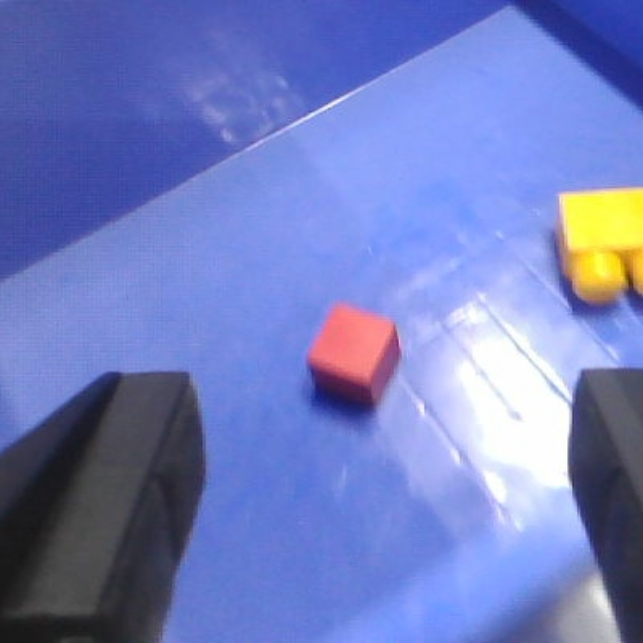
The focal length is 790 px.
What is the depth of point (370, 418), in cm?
39.5
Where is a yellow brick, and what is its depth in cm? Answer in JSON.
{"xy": [624, 237], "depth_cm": 40.1}
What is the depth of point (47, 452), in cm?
8.9
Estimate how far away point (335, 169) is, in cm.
48.9
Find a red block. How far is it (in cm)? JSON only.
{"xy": [354, 352], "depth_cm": 38.2}
